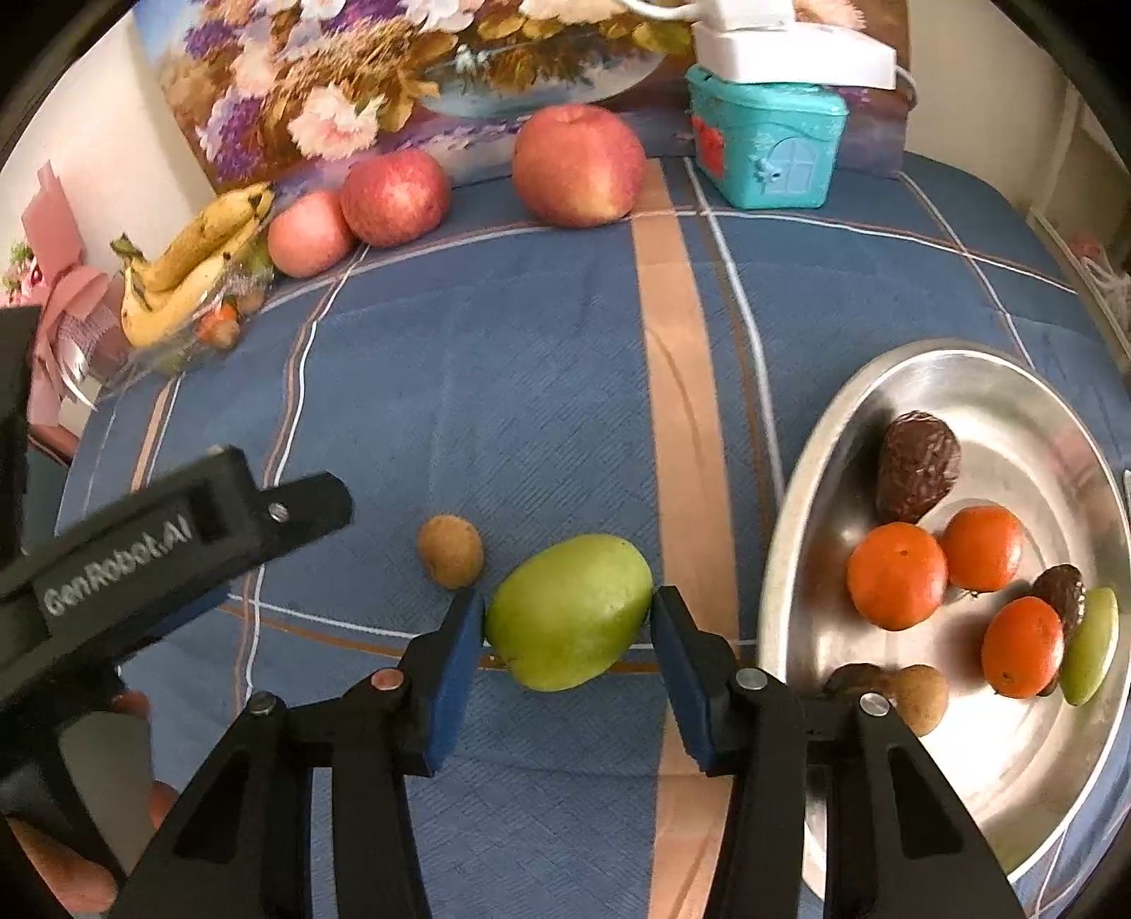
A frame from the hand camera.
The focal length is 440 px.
Based on the image, is the green fruit @ (571, 607) more than 3 cm across?
=> Yes.
Work out the camera-relative left/right, up/down and forward/back move that takes the green fruit @ (571, 607) to the spot where the brown fruit @ (449, 547) is.
=> Left by 4.1 cm; up by 0.9 cm; forward by 3.9 cm.
